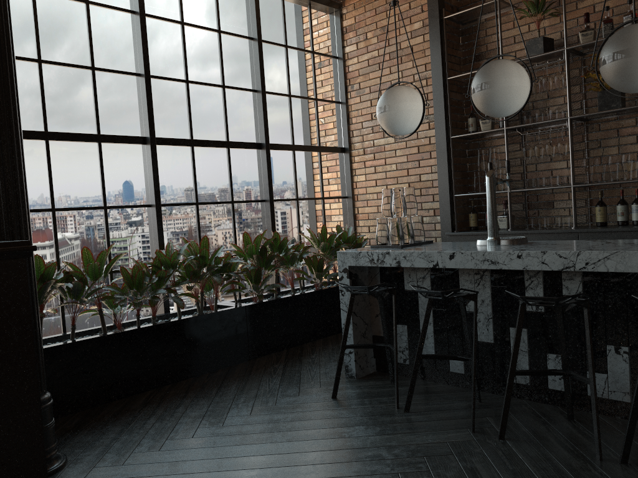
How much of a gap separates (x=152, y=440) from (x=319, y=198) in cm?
348

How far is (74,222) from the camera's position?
4.14 meters

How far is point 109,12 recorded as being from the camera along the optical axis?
436cm

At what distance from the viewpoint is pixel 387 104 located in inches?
146

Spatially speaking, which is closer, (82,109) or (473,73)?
(82,109)

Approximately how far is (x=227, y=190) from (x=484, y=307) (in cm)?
272

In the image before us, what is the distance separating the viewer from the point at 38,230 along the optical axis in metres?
3.96

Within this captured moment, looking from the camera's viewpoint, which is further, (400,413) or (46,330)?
(46,330)

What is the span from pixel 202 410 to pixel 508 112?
8.52 ft

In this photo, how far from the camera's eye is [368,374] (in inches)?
156

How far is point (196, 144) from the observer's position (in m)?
4.89

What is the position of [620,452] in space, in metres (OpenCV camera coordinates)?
(1.37, 0.97, 2.51)

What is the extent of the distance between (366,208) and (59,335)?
347 centimetres

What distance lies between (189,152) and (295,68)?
1639mm

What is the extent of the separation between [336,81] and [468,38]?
58.8 inches

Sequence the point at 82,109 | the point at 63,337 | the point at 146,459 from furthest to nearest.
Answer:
the point at 82,109
the point at 63,337
the point at 146,459

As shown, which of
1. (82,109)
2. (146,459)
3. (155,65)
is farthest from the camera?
(155,65)

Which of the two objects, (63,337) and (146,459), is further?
(63,337)

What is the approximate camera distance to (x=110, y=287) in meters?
3.91

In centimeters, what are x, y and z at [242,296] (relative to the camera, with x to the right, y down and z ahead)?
(-72, 55, 525)

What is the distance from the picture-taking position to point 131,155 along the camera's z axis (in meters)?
4.48

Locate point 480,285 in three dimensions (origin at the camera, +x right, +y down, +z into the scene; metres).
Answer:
(0.98, 0.28, 3.36)

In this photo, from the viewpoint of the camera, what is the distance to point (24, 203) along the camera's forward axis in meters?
2.68
